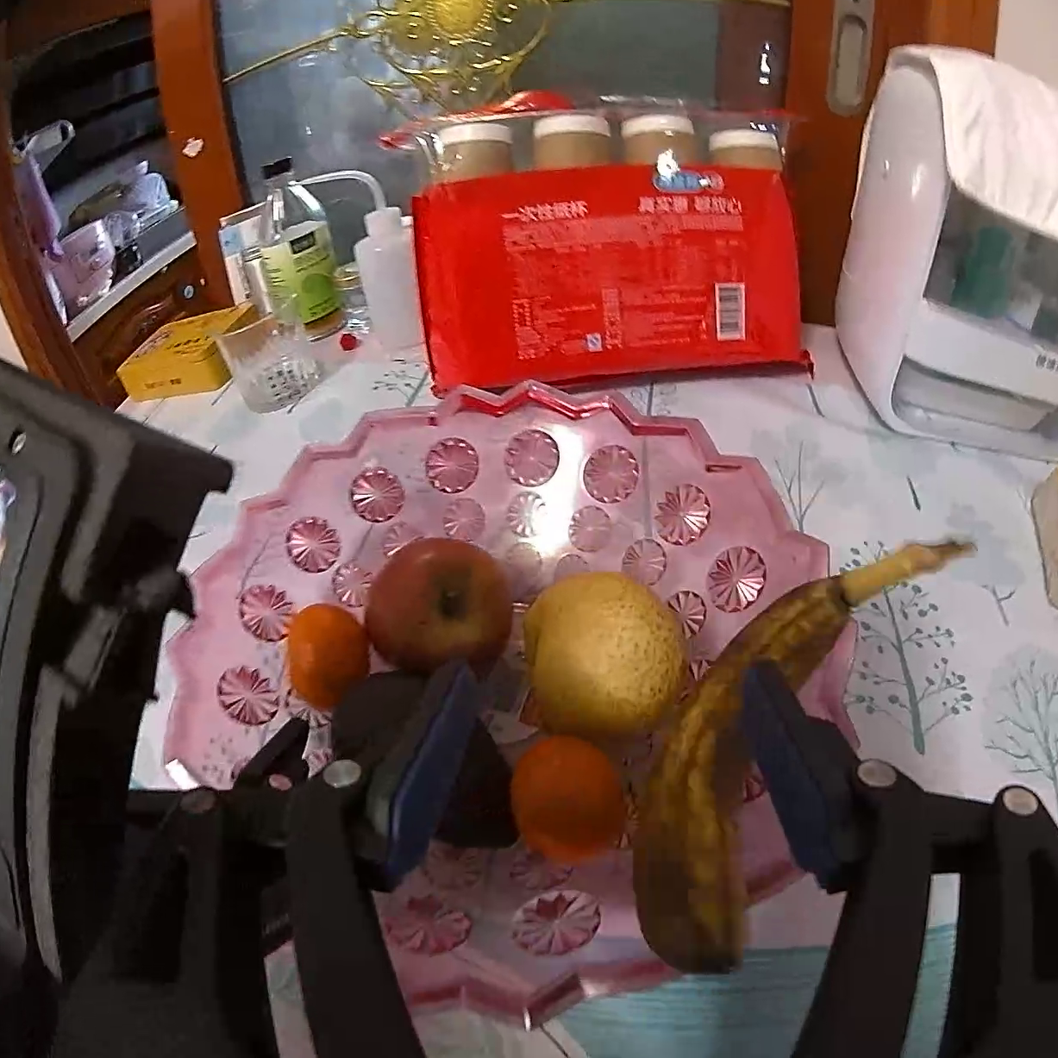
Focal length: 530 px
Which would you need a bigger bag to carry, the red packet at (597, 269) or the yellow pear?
The red packet
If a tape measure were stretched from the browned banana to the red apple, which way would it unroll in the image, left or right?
Left
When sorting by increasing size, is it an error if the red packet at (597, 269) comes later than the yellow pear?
No
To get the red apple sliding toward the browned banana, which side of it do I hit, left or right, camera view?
Left
